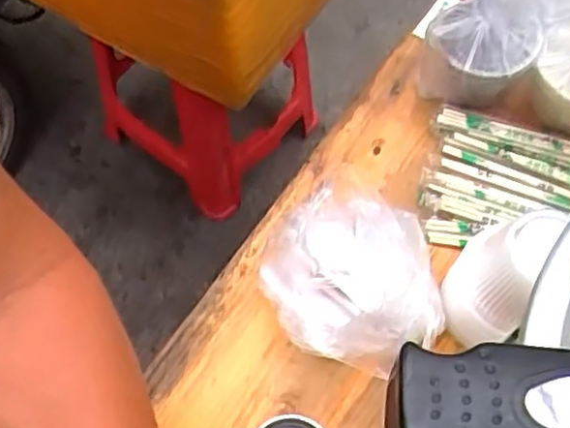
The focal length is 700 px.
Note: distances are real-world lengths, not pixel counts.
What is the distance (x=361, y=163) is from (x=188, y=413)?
0.32 m

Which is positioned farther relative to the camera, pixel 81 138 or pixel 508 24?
pixel 81 138

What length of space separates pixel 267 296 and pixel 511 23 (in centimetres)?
37.2

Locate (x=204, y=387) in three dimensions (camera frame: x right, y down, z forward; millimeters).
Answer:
(-74, 161, 642)

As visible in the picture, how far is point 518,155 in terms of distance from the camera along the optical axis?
75.3 centimetres

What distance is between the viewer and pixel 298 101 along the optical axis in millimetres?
1572

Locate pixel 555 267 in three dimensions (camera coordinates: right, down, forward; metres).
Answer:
(0.126, 0.025, 0.321)

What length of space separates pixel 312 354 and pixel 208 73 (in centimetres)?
53.9

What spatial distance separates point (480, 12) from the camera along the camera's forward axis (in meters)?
0.72

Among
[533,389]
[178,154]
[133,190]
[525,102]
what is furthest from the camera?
[133,190]

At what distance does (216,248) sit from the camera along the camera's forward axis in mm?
1490

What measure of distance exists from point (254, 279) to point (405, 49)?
34.0cm

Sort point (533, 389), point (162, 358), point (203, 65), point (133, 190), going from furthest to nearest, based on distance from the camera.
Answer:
point (133, 190) > point (203, 65) > point (162, 358) > point (533, 389)

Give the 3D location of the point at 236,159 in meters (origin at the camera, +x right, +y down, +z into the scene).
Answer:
(-0.105, -0.118, 1.522)

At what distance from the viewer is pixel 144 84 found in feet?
4.46

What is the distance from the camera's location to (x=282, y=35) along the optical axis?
1082 mm

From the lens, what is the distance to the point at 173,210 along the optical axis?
1538 mm

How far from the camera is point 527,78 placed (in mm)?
724

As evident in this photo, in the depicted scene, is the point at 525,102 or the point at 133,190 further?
the point at 133,190

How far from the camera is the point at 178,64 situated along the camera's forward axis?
107.5cm

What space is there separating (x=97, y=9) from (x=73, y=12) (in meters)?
0.08

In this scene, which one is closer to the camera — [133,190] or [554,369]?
[554,369]

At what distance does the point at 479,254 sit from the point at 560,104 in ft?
0.72
